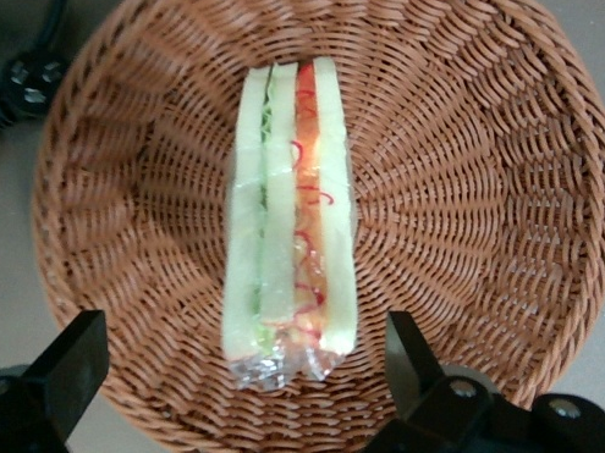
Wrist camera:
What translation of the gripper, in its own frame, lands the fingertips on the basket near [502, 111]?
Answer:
right 13.4 cm, up 6.5 cm and forward 11.2 cm
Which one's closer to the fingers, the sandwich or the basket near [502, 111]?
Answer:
sandwich
